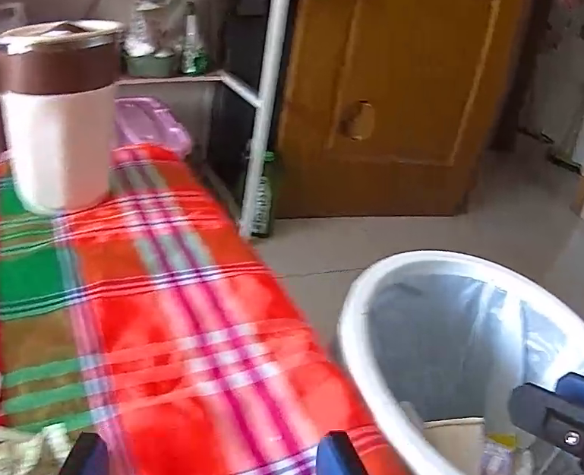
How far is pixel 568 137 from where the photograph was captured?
3.15 meters

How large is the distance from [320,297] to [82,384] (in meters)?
0.96

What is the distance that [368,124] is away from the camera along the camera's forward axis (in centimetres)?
132.6

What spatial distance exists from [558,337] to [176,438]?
32.9 cm

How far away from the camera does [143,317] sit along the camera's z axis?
243 millimetres

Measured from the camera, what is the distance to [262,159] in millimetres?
1111

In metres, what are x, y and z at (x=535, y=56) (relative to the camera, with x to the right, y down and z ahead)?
(1.602, -1.220, 2.592)

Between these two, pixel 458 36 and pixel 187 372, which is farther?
pixel 458 36

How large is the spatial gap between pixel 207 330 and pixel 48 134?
17.2 centimetres

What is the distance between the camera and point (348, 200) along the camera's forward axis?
4.740ft

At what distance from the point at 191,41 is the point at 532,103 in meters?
2.54

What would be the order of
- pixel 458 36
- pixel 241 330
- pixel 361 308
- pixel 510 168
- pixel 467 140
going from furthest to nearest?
1. pixel 510 168
2. pixel 467 140
3. pixel 458 36
4. pixel 361 308
5. pixel 241 330

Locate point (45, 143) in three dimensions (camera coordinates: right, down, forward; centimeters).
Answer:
(-16.2, -7.0, 28.2)

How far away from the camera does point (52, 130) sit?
27.7 cm

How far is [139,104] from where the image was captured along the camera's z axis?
1116 mm

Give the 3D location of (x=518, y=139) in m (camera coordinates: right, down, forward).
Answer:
(1.505, -0.692, 2.805)

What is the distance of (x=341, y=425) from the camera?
210 mm

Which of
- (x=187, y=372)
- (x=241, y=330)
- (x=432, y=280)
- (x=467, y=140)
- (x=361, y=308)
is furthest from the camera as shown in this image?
(x=467, y=140)

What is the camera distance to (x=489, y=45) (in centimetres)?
132.2

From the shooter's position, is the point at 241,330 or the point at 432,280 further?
the point at 432,280

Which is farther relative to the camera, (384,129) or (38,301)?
(384,129)

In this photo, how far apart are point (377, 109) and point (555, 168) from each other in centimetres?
228.4

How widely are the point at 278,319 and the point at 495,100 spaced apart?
4.877 feet
